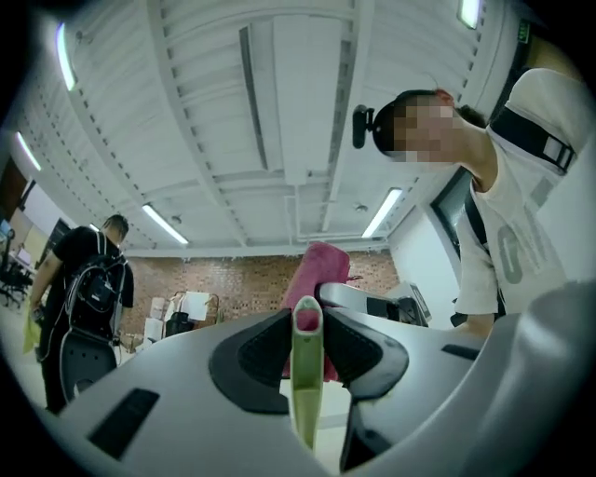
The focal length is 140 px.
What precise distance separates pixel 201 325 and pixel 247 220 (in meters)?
2.351

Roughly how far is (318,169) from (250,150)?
35.21 inches

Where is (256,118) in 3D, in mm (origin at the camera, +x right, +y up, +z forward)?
(-429, 1098, 1031)

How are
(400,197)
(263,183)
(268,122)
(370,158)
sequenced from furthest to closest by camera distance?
(400,197) > (263,183) > (370,158) > (268,122)

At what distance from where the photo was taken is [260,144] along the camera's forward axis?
125.2 cm

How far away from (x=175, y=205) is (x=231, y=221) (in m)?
1.193

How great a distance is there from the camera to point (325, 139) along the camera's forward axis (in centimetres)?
121.6

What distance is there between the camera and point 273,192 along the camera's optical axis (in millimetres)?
2165

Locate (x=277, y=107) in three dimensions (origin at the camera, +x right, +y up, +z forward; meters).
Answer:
(-0.230, 1.146, 0.962)

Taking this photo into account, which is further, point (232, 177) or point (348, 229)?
point (348, 229)

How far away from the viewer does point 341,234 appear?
2.827m

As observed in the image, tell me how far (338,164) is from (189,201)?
2.561m

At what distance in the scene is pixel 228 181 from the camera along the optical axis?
6.190 feet

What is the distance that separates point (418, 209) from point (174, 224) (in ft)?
16.721

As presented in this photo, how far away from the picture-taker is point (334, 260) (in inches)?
6.23

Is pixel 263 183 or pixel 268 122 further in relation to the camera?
pixel 263 183

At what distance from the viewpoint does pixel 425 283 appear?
81.03 inches

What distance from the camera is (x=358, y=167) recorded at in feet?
5.982

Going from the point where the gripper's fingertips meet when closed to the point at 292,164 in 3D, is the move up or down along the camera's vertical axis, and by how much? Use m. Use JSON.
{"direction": "up", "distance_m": 0.858}

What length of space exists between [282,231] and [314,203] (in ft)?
3.513

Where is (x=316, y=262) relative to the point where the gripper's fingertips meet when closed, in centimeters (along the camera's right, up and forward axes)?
(0.6, 2.6, 4.3)

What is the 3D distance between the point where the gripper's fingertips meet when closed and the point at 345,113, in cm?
173.5

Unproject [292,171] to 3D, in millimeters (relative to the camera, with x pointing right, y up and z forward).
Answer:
(-118, 753, 1513)

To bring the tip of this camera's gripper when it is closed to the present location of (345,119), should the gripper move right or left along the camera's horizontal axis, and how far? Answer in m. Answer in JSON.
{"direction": "right", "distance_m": 0.428}

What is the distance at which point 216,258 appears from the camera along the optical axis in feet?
9.838

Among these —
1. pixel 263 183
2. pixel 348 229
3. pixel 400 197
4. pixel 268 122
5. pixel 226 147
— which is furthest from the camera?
pixel 348 229

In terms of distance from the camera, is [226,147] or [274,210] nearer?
[226,147]
